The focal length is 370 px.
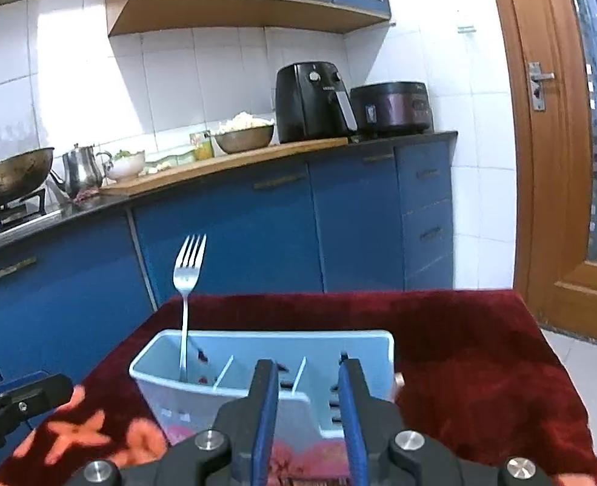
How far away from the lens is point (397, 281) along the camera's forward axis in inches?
50.38

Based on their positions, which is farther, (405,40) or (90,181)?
(405,40)

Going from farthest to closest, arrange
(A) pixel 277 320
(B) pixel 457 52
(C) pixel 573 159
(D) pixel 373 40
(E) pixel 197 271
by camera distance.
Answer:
1. (D) pixel 373 40
2. (B) pixel 457 52
3. (C) pixel 573 159
4. (A) pixel 277 320
5. (E) pixel 197 271

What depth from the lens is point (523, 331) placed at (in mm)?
366

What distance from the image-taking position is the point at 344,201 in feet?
3.463

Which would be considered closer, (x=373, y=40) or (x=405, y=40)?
(x=405, y=40)

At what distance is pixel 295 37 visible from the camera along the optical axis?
1.446m

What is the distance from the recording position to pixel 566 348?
1110 millimetres

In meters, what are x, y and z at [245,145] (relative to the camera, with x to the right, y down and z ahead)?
(-0.155, -0.289, 1.065)

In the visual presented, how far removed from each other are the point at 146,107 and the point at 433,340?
1137 millimetres

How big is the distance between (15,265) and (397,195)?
110.0cm

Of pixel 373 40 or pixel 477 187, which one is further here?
pixel 373 40

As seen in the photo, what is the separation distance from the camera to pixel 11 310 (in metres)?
0.539

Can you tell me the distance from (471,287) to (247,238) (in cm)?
111.3

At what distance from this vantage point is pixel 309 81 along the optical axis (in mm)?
1146

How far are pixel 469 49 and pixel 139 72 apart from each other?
120.4cm

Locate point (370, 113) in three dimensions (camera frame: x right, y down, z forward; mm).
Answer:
(268, -497, 1339)

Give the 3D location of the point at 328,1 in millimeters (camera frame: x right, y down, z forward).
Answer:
(105, -886, 1151)

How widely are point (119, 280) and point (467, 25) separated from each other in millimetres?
1443

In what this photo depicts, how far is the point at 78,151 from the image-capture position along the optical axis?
92.2cm

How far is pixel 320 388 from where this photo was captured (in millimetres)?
275

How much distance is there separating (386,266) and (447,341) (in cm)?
85.0

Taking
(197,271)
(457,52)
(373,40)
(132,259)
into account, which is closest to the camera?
(197,271)
